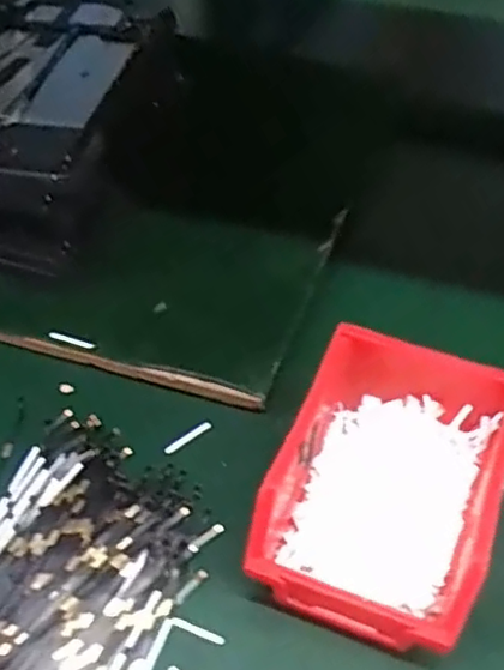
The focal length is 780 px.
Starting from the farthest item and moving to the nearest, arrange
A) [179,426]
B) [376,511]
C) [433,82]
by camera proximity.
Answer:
[433,82], [179,426], [376,511]

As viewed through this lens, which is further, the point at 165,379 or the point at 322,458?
the point at 165,379

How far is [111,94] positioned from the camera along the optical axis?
1.901ft

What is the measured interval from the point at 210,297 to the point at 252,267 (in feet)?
0.119

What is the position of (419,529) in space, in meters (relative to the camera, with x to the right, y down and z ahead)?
(0.088, 0.103, 0.401)

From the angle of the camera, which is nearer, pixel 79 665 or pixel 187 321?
pixel 79 665

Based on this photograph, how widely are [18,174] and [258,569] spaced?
29.2cm

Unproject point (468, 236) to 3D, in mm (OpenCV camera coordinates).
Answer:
(173, -77, 637)

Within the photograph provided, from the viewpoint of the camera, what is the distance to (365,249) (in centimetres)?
63.5

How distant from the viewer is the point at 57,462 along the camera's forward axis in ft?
1.458

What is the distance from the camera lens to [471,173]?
635 millimetres

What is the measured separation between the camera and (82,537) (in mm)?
411

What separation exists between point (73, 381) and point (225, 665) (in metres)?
0.204

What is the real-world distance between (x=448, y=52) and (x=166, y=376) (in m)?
0.576

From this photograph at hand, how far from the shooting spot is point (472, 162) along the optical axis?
0.634 metres

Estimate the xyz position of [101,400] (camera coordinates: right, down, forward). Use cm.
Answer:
(-9.3, 4.2, 47.6)

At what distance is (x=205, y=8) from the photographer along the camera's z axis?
1.003m

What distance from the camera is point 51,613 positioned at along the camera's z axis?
0.382m

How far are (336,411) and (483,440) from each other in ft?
0.268

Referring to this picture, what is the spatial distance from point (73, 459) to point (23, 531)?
0.166 feet

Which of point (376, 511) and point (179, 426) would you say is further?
point (179, 426)

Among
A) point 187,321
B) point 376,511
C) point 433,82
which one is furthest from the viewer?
point 433,82

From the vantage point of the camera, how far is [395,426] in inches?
16.94
